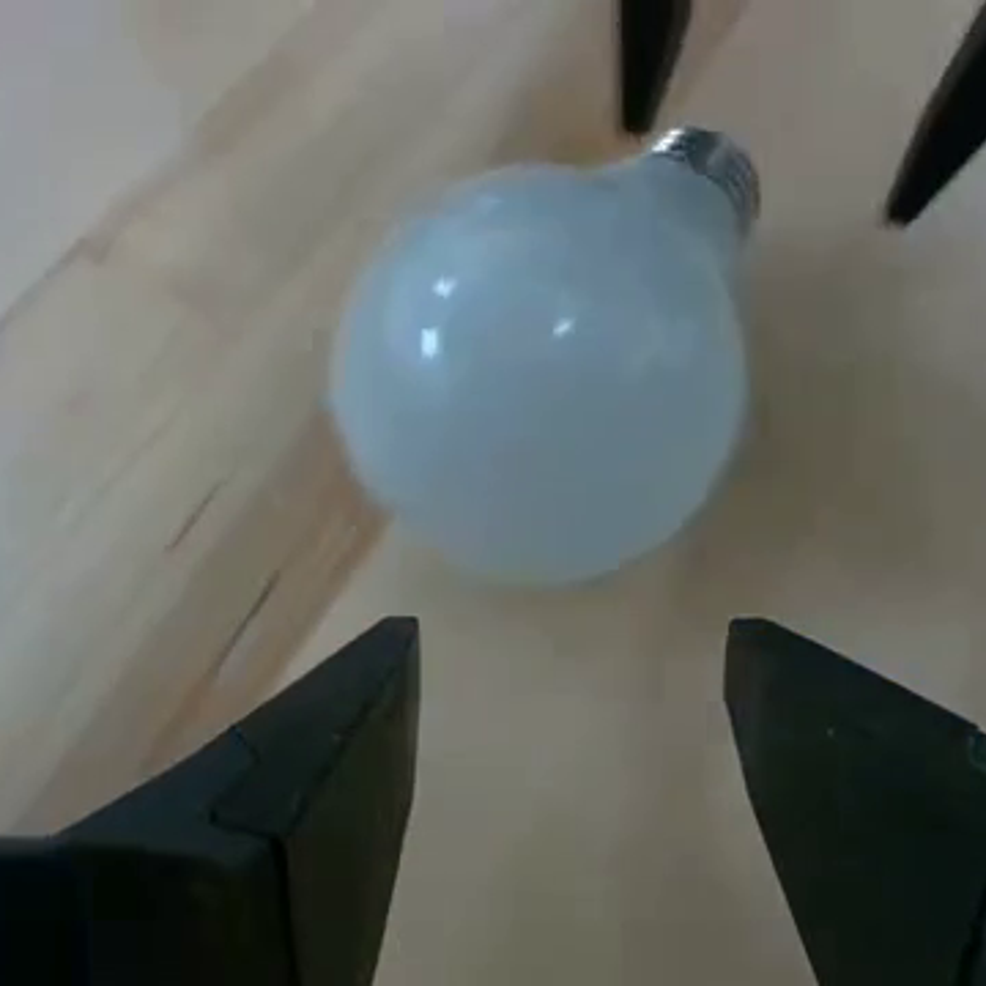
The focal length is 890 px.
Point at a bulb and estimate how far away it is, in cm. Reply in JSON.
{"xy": [538, 379], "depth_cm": 10.6}
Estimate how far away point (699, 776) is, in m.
0.132
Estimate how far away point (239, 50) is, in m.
0.210
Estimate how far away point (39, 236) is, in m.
0.183
